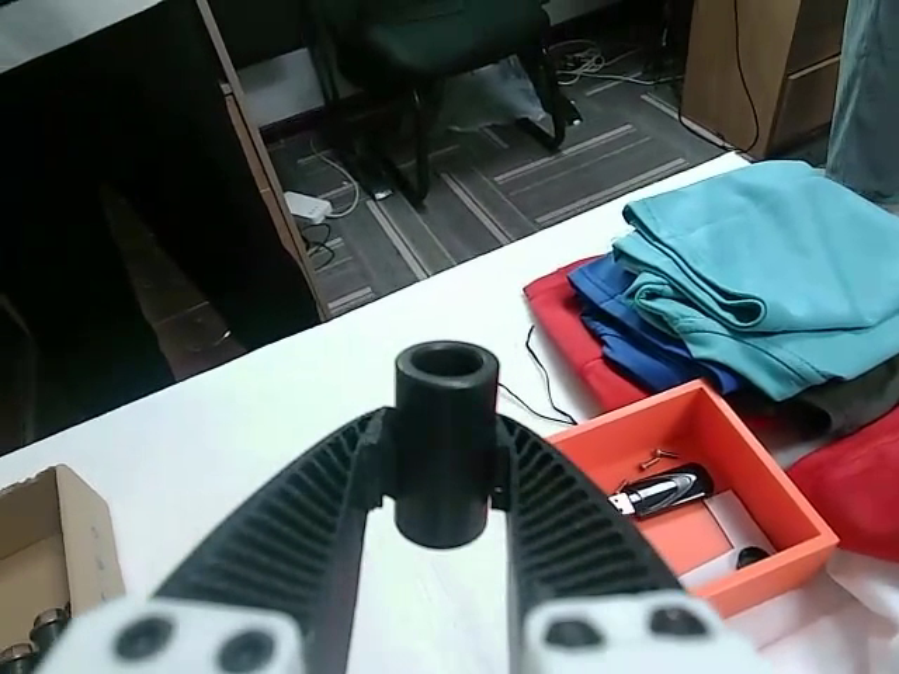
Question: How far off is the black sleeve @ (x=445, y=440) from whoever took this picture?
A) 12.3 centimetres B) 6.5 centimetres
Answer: A

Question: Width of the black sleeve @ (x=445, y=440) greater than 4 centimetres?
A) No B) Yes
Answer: A

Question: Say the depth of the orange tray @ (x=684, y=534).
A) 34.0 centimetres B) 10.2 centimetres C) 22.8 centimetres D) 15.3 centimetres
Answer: A

